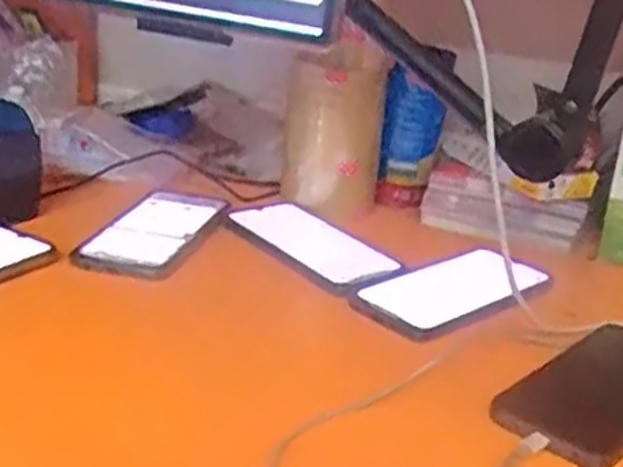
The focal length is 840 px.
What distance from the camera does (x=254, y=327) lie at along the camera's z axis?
0.74 meters

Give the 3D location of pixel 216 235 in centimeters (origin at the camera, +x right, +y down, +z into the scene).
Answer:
(-8.0, 0.2, 71.2)

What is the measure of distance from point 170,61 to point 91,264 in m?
0.53

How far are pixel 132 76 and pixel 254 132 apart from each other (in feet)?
0.98

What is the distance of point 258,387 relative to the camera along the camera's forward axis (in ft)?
2.54

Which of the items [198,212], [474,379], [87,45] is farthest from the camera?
[87,45]

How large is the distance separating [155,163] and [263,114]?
13.8cm

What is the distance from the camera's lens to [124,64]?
1.18m

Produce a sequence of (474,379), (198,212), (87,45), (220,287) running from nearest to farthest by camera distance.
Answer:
(474,379) → (220,287) → (198,212) → (87,45)

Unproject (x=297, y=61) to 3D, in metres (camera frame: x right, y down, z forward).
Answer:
(-0.013, -0.160, 0.783)

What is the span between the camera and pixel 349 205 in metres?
0.84

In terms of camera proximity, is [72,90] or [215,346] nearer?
[215,346]

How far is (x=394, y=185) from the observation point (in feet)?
2.86

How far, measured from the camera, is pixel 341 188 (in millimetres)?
835

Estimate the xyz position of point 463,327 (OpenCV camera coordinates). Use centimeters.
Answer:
(11.1, 6.9, 61.0)

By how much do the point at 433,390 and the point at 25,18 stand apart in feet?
2.66

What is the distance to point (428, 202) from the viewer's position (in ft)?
2.74

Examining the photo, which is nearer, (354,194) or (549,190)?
(549,190)

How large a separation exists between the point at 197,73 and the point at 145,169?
29.0 cm

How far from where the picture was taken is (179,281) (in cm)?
69.6

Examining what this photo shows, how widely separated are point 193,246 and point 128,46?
0.52 meters

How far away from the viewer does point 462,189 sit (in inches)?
32.14

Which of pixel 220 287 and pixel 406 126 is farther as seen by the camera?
pixel 406 126
